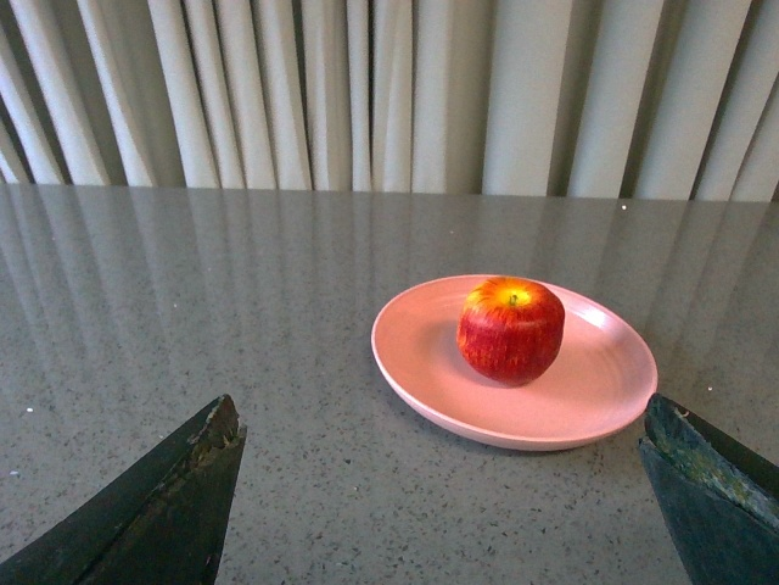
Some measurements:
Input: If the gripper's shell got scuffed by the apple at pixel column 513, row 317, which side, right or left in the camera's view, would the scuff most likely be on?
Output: Right.
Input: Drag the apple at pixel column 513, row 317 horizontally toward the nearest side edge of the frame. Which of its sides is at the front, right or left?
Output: Right.
